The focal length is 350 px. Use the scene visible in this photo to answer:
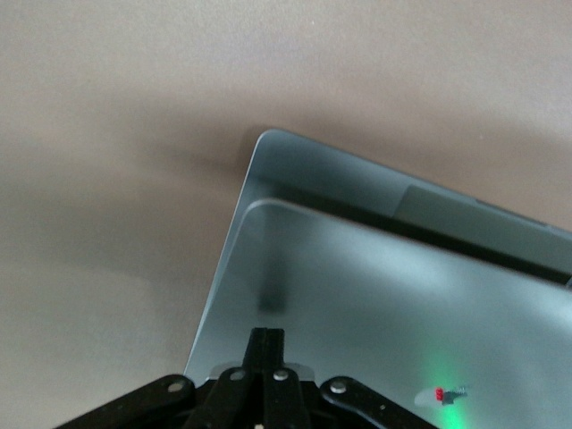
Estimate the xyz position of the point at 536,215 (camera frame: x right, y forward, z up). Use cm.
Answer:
(14.9, 20.6, 0.2)

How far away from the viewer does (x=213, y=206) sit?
190 mm

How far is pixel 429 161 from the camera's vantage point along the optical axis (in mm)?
187

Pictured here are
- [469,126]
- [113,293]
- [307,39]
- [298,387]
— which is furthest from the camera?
[113,293]

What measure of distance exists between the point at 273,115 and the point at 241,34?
39 mm

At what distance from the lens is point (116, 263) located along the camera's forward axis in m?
0.201

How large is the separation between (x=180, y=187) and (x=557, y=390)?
28.1 cm

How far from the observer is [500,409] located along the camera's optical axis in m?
0.243

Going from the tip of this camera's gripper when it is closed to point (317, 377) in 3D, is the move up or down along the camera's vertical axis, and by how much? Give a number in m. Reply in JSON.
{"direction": "down", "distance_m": 0.042}

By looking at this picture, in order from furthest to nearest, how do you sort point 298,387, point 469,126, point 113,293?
point 113,293
point 469,126
point 298,387

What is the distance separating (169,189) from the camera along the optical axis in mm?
185

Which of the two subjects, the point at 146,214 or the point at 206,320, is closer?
the point at 146,214

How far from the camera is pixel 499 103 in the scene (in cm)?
17.7

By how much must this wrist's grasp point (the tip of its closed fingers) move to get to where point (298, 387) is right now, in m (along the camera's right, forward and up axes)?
(0.014, -0.053, 0.008)

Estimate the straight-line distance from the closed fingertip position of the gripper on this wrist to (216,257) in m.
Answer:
0.064

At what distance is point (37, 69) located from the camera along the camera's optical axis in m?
0.157

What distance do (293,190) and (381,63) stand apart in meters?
0.076

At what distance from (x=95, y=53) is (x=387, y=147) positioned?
0.484ft

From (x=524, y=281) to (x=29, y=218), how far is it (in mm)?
276

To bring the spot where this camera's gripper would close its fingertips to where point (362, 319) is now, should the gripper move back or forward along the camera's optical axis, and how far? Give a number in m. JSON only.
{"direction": "forward", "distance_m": 0.039}

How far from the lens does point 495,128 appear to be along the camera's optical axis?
182 mm

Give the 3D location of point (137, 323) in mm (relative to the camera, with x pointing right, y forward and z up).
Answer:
(-97, 221, -68)

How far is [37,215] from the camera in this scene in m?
0.186

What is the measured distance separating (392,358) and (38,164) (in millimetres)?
229

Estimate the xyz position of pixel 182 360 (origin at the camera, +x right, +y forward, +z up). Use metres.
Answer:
(-0.073, 0.236, -0.097)

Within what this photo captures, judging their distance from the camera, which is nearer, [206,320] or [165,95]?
[165,95]

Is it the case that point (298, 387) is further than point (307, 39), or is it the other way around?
point (307, 39)
